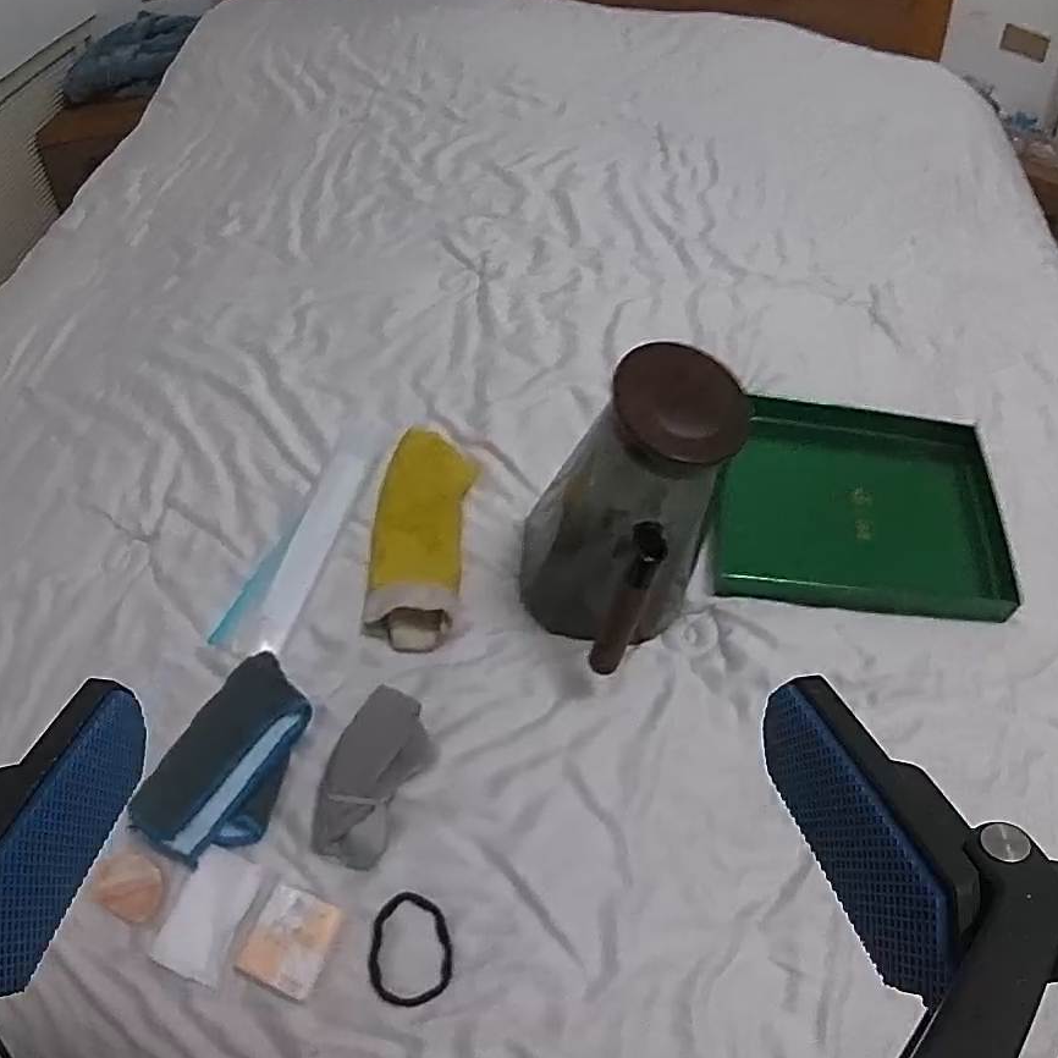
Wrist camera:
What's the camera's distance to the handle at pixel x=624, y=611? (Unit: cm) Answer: 40.9 centimetres
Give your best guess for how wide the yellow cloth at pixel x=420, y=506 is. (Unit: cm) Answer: 6.4 centimetres
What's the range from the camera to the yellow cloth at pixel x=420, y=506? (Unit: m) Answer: 0.542 metres
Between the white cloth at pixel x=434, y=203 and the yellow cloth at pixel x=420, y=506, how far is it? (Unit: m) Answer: 0.476 metres
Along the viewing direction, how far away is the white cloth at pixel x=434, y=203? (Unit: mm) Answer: 875 millimetres
